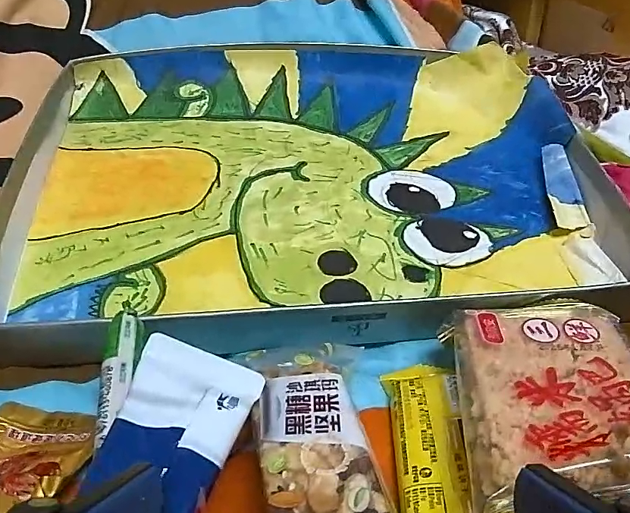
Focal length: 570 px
Give the depth of the surface at column 533, row 366 relative to the camera. In inches, please. Number only.
7.6
What's the camera depth reading for the surface at column 409, row 57? In inches, please. Number only.
16.6
Tell me the distance from the camera to the surface at column 566, row 143. In inches, please. Number only.
13.7
For this image, determine the depth of the surface at column 462, row 23. In inches, please. Number only.
19.4
farther from camera: the surface at column 197, row 213 than the surface at column 250, row 509? Answer yes or no.
Yes
Please report the distance between the lens and the surface at column 609, row 222. In inches, please. Number only.
11.9
Say how far the surface at column 197, row 213 is from the surface at column 533, row 366. In inches, please. Number only.
8.0
